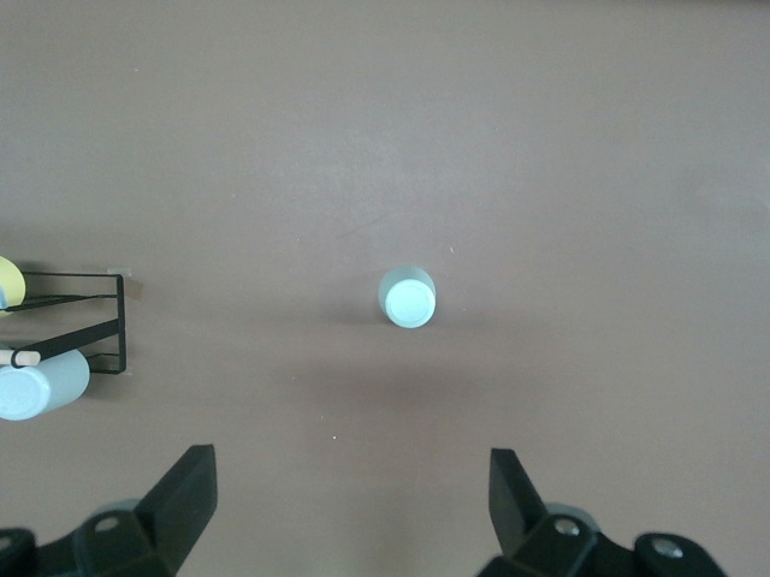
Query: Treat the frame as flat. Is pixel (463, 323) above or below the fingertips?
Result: above
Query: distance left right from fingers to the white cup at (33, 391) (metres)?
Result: 0.336 left
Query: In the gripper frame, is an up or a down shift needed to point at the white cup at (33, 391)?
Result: down
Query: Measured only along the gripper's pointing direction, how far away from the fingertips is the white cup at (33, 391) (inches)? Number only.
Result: 11.3
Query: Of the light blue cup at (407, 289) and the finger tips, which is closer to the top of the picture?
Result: the light blue cup at (407, 289)
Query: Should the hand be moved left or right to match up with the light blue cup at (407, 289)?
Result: right
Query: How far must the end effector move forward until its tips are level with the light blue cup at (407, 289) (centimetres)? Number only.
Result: 35.6
